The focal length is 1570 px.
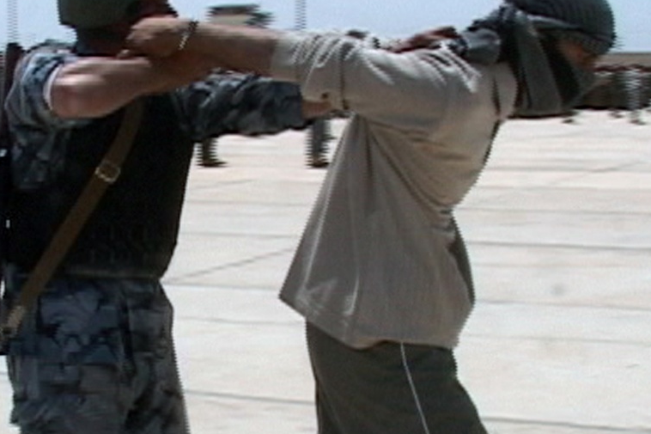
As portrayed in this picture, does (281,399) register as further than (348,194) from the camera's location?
Yes

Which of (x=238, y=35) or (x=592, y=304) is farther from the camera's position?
(x=592, y=304)

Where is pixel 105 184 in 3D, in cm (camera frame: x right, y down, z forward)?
(-44, -6, 311)

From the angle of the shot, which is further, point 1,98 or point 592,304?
point 592,304

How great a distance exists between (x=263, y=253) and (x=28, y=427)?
7593 millimetres

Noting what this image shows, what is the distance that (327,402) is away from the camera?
3323mm

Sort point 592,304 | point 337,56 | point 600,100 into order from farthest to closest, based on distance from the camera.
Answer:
point 600,100
point 592,304
point 337,56

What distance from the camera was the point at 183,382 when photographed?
665 cm

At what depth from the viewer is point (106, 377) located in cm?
318

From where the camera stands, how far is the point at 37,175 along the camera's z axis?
3.16 metres

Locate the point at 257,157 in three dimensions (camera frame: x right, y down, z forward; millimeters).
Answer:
(-928, -806, 21309)

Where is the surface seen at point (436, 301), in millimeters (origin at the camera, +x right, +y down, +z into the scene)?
(223, 169, 3146)

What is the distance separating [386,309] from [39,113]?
78cm

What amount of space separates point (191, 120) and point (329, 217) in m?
0.36

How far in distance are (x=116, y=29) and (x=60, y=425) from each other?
0.81 m

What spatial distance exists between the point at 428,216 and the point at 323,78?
16.5 inches

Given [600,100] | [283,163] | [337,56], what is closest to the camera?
[337,56]

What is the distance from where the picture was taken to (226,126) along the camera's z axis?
3.24 m

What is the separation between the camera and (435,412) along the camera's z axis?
3.10m

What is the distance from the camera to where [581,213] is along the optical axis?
13.1 meters

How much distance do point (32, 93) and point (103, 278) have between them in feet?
1.39

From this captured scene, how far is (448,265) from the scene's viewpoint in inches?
126

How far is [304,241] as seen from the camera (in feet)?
10.7
